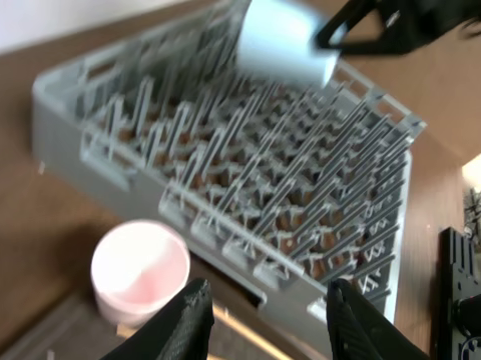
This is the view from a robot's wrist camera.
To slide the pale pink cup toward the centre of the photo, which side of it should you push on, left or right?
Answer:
left
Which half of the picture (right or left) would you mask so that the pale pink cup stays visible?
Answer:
right
